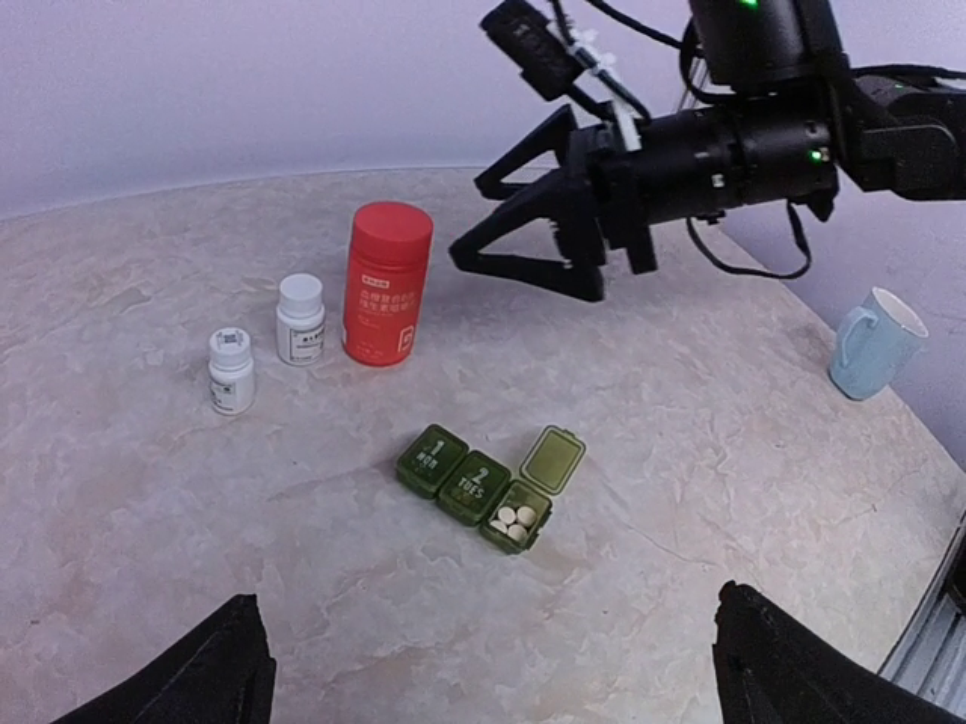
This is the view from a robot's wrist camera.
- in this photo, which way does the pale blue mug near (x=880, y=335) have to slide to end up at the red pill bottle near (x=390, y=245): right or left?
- left
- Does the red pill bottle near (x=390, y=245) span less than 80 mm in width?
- yes
